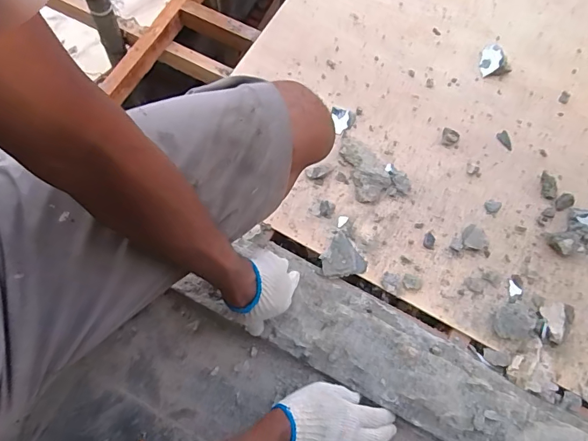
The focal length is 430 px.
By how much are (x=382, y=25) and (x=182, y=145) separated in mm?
766

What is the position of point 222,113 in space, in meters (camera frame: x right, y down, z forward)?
(-0.075, -0.112, 0.455)

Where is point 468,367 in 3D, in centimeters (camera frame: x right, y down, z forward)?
(25.9, 21.7, 63.1)

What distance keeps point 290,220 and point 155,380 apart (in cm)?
37.9

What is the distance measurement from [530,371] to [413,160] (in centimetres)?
44.6

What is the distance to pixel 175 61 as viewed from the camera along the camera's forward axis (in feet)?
3.562

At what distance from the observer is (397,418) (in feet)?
1.973

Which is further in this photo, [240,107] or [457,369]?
[457,369]

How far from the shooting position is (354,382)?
602 mm

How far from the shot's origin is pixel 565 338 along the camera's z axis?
29.69 inches

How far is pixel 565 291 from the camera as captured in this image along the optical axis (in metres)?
0.791

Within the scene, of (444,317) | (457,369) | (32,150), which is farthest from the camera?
(444,317)

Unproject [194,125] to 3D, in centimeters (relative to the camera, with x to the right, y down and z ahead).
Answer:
(-10.2, -9.7, 44.3)

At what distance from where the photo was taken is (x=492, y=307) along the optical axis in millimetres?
790

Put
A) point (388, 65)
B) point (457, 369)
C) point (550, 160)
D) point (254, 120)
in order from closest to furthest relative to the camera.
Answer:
point (254, 120), point (457, 369), point (550, 160), point (388, 65)

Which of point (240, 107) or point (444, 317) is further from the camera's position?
point (444, 317)

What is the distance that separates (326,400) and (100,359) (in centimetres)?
34.8

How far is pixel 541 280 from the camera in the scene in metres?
0.802

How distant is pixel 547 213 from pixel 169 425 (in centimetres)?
78.1

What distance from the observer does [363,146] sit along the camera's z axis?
906mm

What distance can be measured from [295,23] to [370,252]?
557 millimetres

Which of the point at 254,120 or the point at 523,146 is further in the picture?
the point at 523,146

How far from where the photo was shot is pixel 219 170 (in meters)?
0.452
